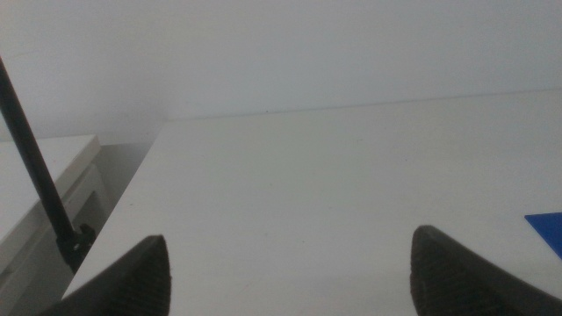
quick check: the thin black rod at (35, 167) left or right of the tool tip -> left
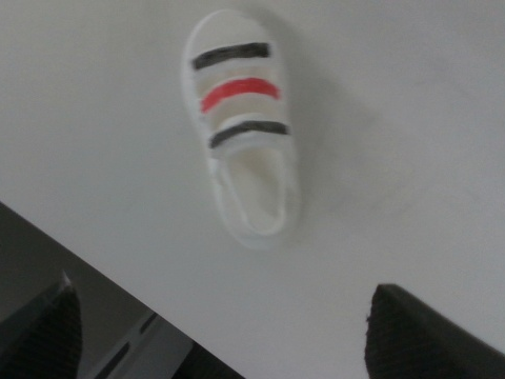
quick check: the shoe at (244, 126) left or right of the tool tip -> right
